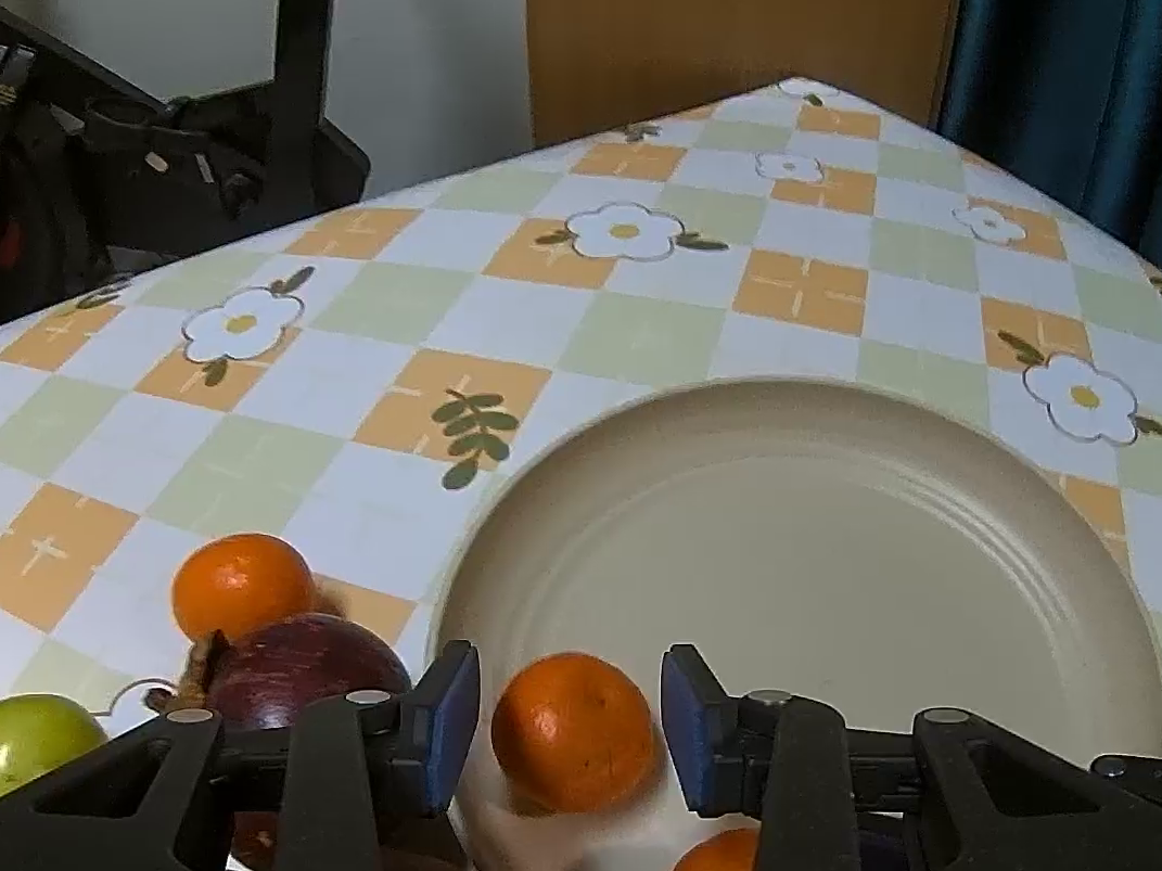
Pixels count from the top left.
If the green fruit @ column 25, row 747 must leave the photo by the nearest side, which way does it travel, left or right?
Left
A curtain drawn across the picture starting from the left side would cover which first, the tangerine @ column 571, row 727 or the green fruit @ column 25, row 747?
The green fruit
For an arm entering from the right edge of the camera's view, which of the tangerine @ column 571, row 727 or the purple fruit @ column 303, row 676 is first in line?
The tangerine
